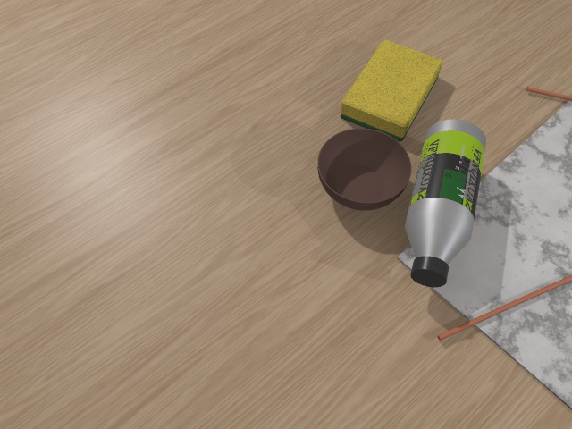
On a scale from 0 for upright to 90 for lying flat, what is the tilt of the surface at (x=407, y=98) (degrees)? 90°
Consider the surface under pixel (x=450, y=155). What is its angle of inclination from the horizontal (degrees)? 11°
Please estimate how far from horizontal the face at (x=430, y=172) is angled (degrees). 42°
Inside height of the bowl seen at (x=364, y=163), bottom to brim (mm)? 35 millimeters
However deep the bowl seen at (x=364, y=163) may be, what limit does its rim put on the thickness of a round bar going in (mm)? 87 millimeters
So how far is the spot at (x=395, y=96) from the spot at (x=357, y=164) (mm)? 87 millimeters
